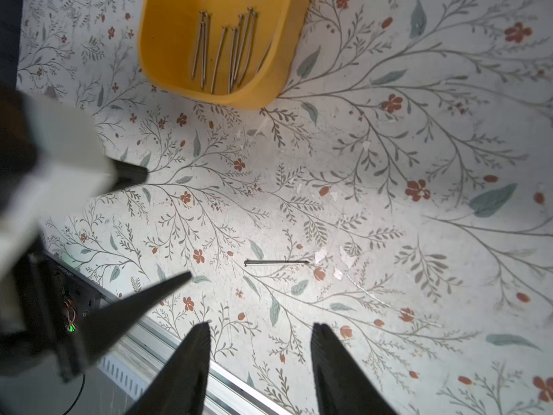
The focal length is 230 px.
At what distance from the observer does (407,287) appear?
0.713ft

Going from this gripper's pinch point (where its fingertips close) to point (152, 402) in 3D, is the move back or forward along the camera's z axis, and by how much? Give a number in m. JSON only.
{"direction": "back", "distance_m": 0.039}

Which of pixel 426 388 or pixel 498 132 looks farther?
pixel 426 388

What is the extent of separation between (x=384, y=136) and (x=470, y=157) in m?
0.066

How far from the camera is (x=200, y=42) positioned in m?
0.279

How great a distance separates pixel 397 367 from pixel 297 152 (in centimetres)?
21.3

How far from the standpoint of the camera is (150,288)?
0.143 meters

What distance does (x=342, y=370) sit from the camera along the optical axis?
70 mm

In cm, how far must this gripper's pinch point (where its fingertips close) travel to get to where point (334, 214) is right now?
15.9

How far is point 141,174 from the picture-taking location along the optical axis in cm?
18.9

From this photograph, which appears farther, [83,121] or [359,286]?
[359,286]

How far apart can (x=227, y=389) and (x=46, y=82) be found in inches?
22.64

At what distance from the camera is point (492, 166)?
0.193 meters

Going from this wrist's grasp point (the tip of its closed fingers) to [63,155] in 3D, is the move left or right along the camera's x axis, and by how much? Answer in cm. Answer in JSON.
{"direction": "left", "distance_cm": 6.1}

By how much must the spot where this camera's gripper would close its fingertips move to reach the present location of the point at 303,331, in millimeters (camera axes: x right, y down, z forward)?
(33, 75, 157)

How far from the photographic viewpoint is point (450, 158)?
0.202 meters

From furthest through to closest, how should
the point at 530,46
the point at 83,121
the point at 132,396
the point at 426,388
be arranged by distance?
the point at 132,396 > the point at 426,388 > the point at 530,46 > the point at 83,121

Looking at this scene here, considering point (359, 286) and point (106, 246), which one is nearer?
point (359, 286)

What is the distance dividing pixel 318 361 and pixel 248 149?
218 millimetres

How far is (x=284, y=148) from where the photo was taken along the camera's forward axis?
252mm

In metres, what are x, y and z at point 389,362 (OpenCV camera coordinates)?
(0.104, 0.134, 0.225)

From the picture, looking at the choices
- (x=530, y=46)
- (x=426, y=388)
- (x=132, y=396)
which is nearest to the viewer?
(x=530, y=46)

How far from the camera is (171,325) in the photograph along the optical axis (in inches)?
12.53

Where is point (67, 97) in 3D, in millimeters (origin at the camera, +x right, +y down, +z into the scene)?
(-367, -181, 384)

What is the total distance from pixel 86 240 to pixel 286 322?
362 mm

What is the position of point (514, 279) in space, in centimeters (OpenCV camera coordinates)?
(18.3, 5.2, 19.1)

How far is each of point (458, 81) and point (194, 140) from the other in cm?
27.2
